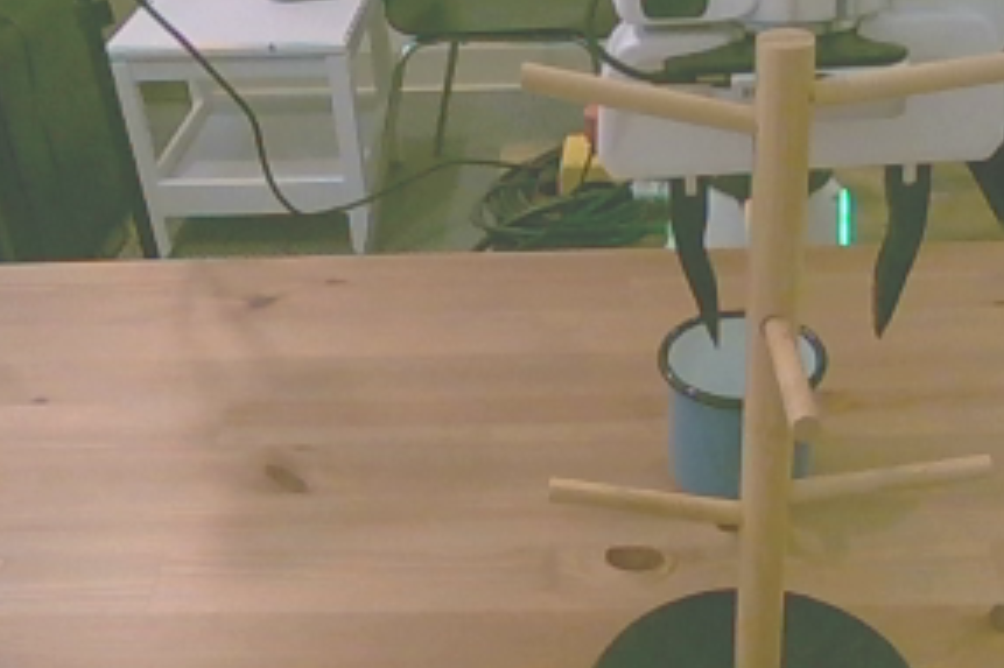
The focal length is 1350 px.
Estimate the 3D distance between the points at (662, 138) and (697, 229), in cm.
5.5
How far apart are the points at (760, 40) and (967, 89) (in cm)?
10.1
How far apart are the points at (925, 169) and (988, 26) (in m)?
0.076
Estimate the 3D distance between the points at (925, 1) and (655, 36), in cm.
12.9
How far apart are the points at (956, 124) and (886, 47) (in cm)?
5.2
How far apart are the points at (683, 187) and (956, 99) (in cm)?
13.7
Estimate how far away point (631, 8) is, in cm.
61.8
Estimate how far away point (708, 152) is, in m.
0.663
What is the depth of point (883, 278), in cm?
69.8
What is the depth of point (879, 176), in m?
0.677
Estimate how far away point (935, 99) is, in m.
0.646
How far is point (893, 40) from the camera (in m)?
0.633
